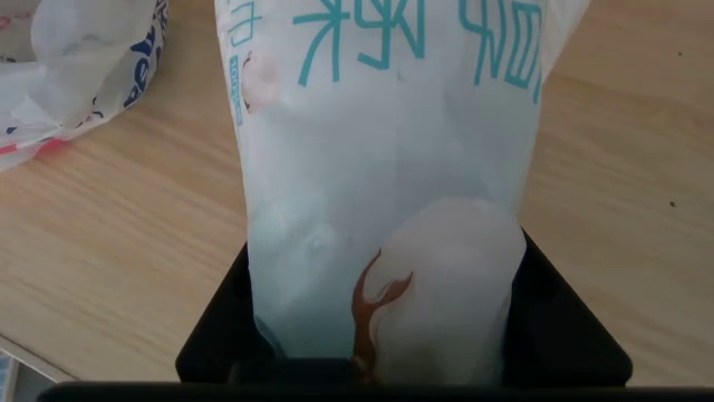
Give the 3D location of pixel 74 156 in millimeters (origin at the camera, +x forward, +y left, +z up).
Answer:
(208, 159, 26)

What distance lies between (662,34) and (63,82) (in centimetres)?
34.0

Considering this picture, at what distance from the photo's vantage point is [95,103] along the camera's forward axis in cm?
18.4

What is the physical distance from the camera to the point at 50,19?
0.516 ft

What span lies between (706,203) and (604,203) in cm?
4.9

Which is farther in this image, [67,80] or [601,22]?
[601,22]

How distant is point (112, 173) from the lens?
20.3 centimetres

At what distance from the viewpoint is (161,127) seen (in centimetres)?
21.4

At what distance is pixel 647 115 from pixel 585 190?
0.065 metres

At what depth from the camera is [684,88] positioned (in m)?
0.214

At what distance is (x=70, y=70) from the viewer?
0.509ft

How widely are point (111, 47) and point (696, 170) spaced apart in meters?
0.303

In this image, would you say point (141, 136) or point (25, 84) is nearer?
point (25, 84)

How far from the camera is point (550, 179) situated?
19.5cm

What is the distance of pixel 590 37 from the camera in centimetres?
23.2

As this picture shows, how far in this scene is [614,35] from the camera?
234 millimetres

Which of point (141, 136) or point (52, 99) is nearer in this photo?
point (52, 99)

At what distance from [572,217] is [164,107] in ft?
0.784

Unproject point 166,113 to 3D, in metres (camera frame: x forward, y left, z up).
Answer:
(0.219, 0.112, 0.054)

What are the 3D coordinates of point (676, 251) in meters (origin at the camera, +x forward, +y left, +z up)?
(0.175, -0.158, -0.024)

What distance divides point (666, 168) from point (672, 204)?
0.021 metres
